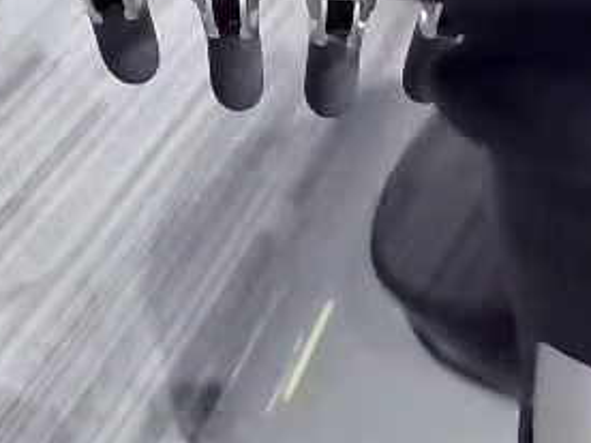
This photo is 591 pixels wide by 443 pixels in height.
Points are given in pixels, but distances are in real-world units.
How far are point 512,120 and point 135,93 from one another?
0.663 metres

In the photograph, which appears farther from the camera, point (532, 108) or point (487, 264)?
point (487, 264)

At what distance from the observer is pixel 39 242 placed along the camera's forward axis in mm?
617

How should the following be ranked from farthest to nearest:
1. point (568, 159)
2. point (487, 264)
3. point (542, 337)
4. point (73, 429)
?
1. point (73, 429)
2. point (487, 264)
3. point (542, 337)
4. point (568, 159)

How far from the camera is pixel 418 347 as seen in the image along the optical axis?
1.469ft

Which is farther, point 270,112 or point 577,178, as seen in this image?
point 270,112

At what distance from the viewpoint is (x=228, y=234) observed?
2.293 feet

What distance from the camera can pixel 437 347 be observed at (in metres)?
0.426

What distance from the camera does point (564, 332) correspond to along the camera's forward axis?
71 mm

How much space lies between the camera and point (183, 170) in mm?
691

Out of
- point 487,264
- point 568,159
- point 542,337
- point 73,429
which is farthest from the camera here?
point 73,429

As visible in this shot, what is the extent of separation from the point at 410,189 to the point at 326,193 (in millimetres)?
218

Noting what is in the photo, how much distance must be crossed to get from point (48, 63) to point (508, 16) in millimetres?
662

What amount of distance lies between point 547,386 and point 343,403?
0.439 meters

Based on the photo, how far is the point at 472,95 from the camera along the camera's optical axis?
0.061 metres

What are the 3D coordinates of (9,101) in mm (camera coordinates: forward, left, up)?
(629, 265, 113)

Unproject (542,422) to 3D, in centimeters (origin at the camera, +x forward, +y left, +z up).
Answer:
(8.7, -3.4, -2.8)

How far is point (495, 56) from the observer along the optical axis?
0.059 m

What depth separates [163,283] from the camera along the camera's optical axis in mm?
658

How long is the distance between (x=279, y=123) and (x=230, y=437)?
345 millimetres

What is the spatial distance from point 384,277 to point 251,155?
0.907 ft

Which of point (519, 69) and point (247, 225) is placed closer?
point (519, 69)

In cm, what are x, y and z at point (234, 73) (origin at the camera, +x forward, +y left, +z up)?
(18.8, 1.8, 4.3)
